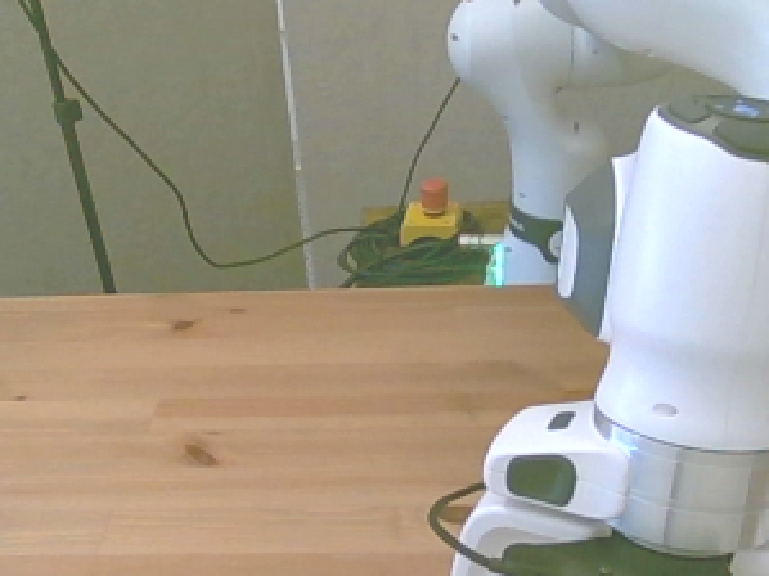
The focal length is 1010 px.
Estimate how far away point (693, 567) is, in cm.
43.4
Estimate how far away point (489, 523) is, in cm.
46.8
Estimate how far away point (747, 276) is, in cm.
37.9
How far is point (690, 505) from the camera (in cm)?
41.1
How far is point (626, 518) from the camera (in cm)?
42.5
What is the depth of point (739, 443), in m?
0.402
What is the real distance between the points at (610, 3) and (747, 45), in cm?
8.3
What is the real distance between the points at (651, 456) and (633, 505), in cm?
2.4
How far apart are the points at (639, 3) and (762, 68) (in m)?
0.080
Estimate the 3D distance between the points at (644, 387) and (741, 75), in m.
0.265
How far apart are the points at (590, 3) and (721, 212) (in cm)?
27.7
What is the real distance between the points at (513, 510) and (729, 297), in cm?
14.1
